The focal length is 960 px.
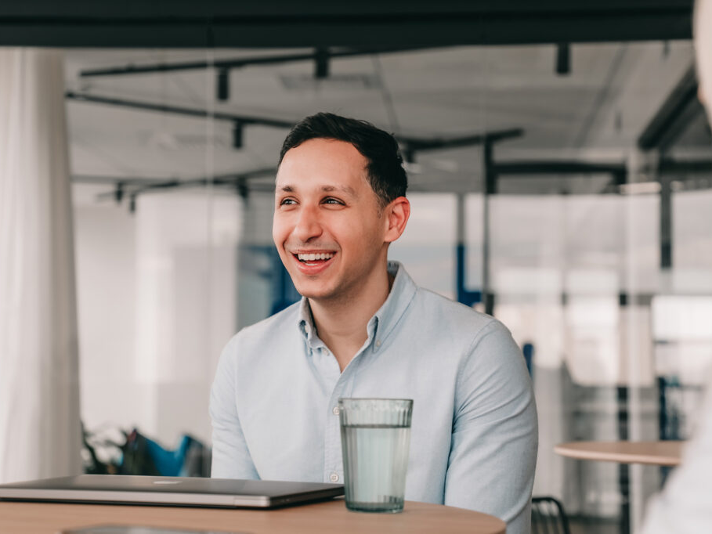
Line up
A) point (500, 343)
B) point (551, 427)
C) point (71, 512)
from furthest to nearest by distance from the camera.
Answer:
point (551, 427), point (500, 343), point (71, 512)

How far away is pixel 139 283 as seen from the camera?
14.4 ft

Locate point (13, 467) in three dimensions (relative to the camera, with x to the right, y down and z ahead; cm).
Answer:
(-155, 91, 432)

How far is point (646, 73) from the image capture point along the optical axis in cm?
427

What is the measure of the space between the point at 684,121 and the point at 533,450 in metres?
2.99

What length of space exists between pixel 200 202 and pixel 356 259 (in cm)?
266

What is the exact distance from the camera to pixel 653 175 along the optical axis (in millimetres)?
4246

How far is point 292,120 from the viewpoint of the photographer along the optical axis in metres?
4.37

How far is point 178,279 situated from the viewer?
4.40 meters

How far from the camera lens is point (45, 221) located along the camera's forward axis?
14.6ft

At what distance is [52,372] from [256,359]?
2.83 metres

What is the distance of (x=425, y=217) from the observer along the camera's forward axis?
4.25 meters

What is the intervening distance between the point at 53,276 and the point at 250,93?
4.11 ft

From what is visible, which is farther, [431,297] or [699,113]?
[699,113]

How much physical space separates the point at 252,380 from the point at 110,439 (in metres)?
2.73

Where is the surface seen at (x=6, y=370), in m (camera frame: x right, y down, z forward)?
(-1.63, 0.48, 4.44)

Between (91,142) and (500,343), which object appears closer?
(500,343)

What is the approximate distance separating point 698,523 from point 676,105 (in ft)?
13.1

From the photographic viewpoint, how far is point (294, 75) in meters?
4.42

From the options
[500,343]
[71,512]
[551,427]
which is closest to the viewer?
[71,512]

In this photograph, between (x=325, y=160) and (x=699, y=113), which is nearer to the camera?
(x=325, y=160)

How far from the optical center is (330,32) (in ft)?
14.6

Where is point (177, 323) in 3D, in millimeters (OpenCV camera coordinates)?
(-820, 261, 4389)
